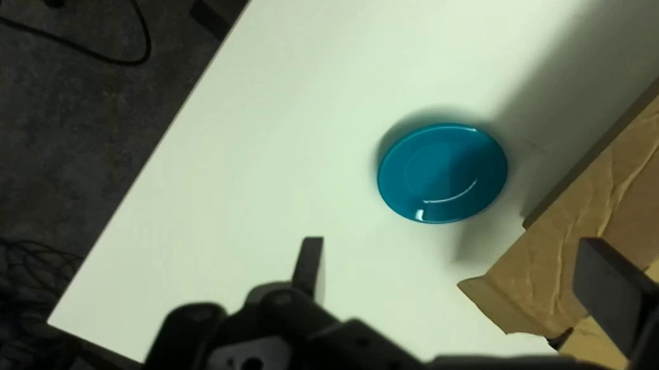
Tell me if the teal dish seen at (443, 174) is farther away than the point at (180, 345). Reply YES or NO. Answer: YES
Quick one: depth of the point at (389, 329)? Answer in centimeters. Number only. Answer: 49.8
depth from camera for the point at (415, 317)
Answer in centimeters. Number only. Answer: 48.3
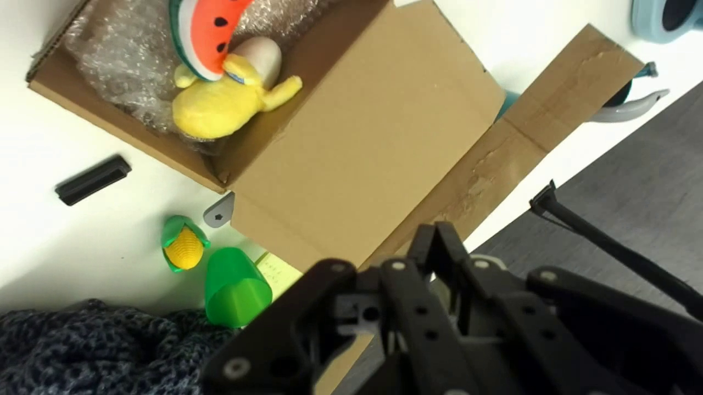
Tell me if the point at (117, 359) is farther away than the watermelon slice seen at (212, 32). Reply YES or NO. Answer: YES
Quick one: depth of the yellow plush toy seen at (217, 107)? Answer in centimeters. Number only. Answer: 33.5
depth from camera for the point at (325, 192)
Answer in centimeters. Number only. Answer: 38.5
